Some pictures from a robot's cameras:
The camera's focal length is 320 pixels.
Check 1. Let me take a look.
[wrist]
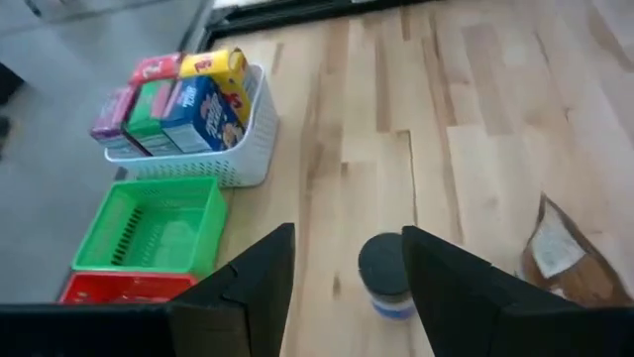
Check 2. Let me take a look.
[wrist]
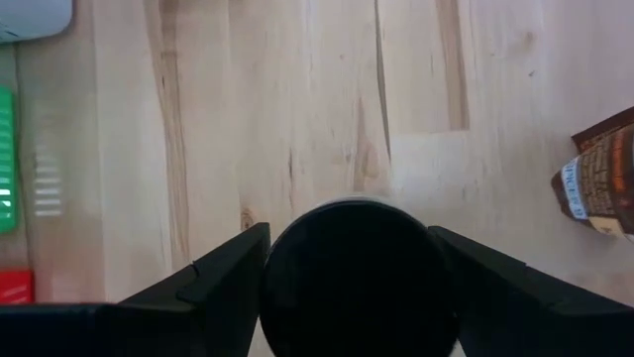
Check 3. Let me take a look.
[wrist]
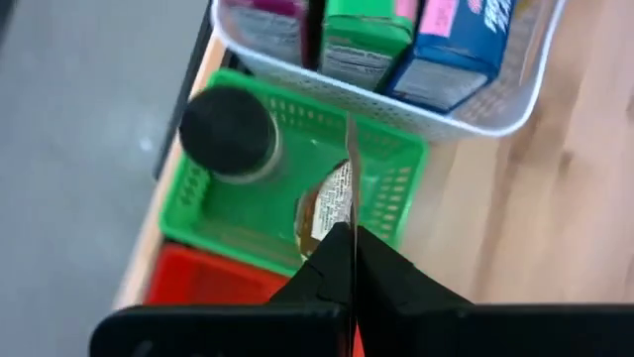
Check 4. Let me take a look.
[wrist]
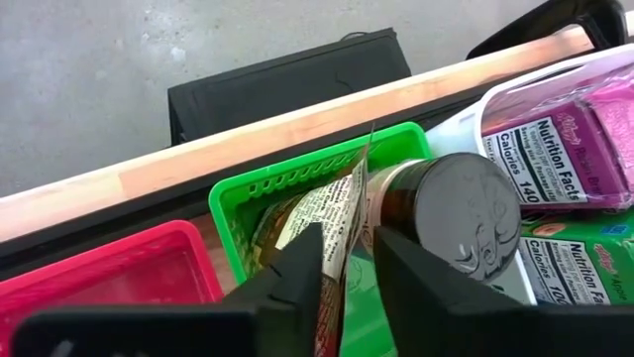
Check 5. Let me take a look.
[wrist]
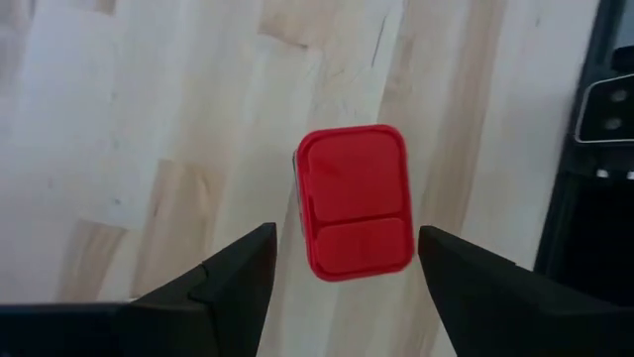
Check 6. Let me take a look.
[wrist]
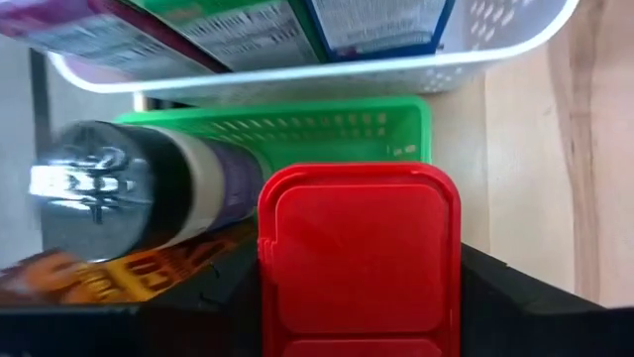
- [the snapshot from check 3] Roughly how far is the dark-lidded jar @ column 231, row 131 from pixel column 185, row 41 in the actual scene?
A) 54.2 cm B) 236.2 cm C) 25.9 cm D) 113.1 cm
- D
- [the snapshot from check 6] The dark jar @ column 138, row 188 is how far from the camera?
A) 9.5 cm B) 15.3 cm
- A
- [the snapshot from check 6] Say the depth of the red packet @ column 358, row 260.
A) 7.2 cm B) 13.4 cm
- A
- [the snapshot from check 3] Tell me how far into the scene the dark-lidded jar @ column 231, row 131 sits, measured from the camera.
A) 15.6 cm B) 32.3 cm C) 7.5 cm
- A
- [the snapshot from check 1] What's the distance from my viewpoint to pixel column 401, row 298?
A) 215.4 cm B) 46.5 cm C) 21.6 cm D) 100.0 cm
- C
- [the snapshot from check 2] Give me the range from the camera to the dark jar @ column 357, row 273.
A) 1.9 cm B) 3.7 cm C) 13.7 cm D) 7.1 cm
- D
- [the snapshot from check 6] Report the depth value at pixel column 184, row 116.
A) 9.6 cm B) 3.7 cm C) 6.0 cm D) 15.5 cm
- D
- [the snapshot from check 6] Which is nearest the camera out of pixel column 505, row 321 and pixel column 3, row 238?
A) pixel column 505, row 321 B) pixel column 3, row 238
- A
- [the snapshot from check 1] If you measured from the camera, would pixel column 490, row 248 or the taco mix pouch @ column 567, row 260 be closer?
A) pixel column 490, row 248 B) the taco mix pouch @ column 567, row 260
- B
